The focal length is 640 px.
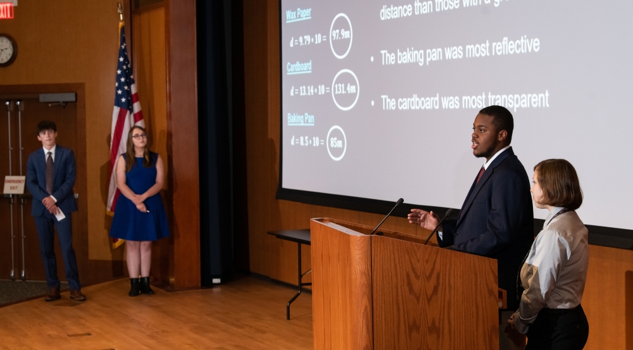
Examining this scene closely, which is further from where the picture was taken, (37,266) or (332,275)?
(37,266)

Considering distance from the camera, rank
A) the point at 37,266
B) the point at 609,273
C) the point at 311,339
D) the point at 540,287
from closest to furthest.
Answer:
the point at 540,287 → the point at 609,273 → the point at 311,339 → the point at 37,266

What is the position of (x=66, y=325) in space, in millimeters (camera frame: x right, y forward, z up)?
(-1998, 5082, -1200)

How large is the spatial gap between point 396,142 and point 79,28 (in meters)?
4.62

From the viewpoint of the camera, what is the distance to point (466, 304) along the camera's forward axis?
7.36 ft

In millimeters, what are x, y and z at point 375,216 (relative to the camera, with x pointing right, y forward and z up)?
(489, 5246, -340)

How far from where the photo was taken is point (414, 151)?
4.52 meters

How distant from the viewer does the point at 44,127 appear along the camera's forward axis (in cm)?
577

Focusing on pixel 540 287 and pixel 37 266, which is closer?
pixel 540 287

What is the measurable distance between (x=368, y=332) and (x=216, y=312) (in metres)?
3.45

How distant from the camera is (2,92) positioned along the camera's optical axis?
759cm

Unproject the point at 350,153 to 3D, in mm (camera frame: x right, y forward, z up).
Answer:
(283, 5203, 176)

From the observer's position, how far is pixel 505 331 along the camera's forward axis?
2465 millimetres

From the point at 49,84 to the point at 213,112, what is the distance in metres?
2.43

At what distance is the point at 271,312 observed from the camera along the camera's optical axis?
5.42 m

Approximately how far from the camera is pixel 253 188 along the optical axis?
689 centimetres

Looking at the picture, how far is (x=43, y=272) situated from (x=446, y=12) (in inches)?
229

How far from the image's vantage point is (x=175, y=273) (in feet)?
20.7

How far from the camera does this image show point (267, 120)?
6.56 m

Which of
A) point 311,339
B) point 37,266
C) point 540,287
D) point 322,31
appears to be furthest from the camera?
point 37,266

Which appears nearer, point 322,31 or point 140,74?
point 322,31

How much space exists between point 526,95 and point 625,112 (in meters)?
0.59

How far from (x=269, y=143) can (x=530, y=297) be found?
4553 mm
